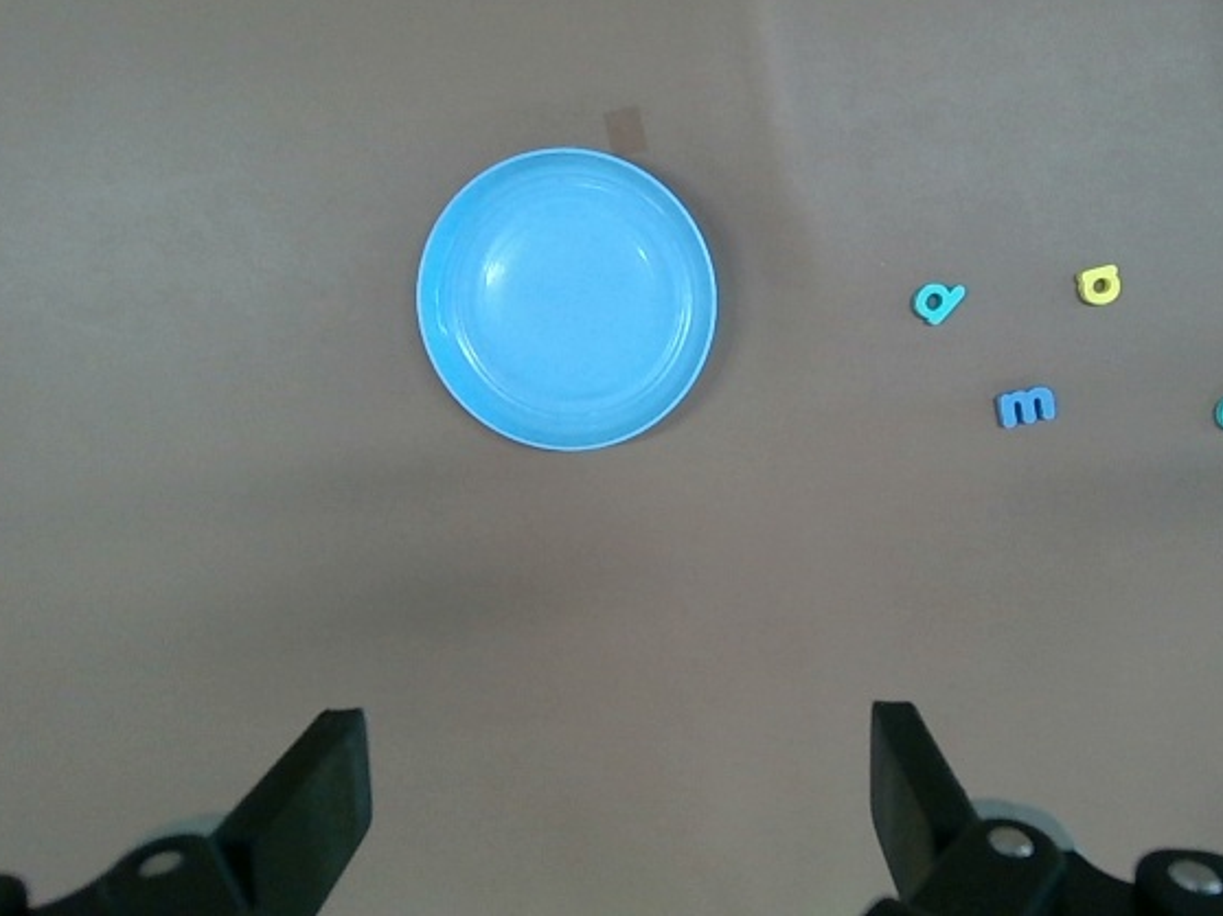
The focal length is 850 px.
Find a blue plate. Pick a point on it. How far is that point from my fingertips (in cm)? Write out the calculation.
Where the fingertips would meet: at (624, 720), depth ≈ 16.4 cm
Blue plate: at (566, 275), depth ≈ 57.5 cm
Forward = object depth - fingertip depth = 57.5 - 16.4 = 41.1 cm
Right of the fingertips ≈ -6.5 cm
Down from the fingertips ≈ -14.7 cm
Total distance = √(forward² + right² + down²) = √(41.1² + (-6.5)² + (-14.7)²) = 44.1 cm
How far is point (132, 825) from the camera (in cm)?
64.6
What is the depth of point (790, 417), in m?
0.590
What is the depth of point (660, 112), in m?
0.562
